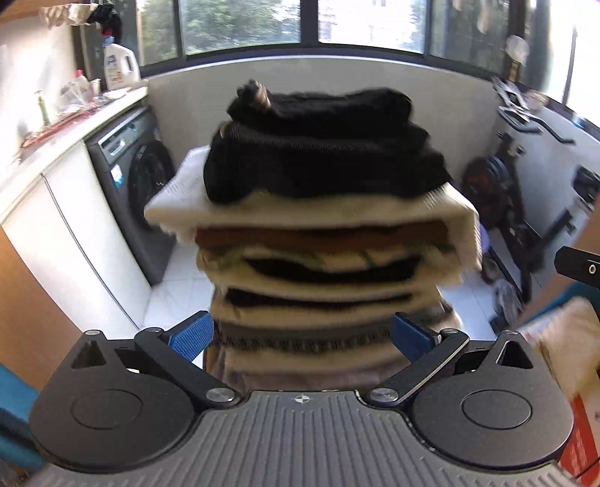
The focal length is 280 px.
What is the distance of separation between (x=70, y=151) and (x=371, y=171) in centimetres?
100.7

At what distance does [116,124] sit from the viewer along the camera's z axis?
3.158 feet

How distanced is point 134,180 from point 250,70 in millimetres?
831

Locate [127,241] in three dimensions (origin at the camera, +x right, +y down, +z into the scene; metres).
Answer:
(-0.807, -0.019, 1.123)

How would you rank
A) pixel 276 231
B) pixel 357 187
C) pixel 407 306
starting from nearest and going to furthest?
pixel 357 187, pixel 276 231, pixel 407 306

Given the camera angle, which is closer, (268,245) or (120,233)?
(268,245)

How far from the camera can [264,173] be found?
327 mm

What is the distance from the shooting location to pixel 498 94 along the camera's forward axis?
1056 millimetres

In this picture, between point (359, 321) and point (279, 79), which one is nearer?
point (359, 321)

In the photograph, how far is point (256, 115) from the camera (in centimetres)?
32.1

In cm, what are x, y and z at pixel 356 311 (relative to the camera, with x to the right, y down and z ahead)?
(8.6, 10.5, 43.1)

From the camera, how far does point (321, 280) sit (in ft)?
1.396

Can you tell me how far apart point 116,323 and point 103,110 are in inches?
35.50

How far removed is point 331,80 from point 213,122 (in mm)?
711

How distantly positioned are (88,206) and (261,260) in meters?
0.871

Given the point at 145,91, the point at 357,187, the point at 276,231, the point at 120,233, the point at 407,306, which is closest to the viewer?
the point at 357,187

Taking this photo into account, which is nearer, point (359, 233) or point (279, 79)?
point (359, 233)

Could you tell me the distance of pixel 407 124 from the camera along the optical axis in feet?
1.075

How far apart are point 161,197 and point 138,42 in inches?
65.08

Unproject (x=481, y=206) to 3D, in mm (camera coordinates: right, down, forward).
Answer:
(1126, -247, 1492)

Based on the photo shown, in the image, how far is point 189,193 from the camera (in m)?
0.372

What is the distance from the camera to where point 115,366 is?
6.2cm

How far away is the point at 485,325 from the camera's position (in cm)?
114.7
